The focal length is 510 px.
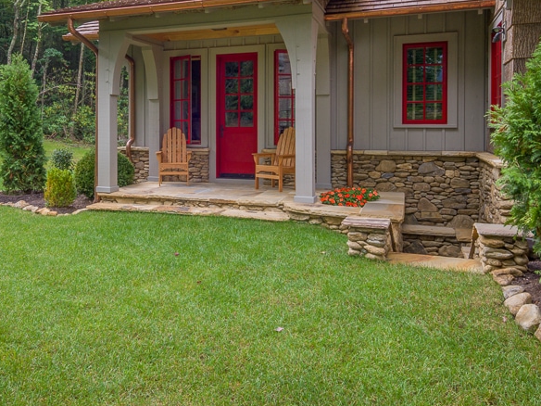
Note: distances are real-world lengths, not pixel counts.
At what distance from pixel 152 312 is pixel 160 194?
3.85 meters

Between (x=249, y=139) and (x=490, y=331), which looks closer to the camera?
(x=490, y=331)

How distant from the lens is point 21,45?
19225 millimetres

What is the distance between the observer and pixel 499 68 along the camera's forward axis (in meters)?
6.26

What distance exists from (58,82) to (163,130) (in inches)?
567

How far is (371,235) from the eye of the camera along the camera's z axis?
4.46 m

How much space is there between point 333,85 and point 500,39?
2.44m

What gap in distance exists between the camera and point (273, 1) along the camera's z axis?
19.0 feet

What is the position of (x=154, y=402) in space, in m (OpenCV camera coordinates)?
(-0.52, 0.89, 2.28)

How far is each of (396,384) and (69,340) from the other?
5.76 ft

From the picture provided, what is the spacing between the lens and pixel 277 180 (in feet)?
25.2

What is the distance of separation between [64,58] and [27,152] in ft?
52.8

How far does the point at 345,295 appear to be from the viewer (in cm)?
356

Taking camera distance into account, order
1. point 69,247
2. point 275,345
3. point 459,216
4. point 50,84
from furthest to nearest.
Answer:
1. point 50,84
2. point 459,216
3. point 69,247
4. point 275,345

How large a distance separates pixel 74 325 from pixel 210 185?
514 centimetres

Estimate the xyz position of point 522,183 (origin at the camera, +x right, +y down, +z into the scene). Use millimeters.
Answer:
(1551, -126, 3217)

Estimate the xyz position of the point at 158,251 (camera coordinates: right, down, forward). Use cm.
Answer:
(-103, 45, 463)

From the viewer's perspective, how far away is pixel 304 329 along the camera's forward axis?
3027mm

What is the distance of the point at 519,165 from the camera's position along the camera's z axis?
3.39 meters

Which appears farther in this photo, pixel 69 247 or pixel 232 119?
pixel 232 119

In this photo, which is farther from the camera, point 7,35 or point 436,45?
point 7,35

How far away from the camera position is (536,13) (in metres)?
4.98

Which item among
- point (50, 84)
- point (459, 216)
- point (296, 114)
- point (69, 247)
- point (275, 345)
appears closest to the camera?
point (275, 345)
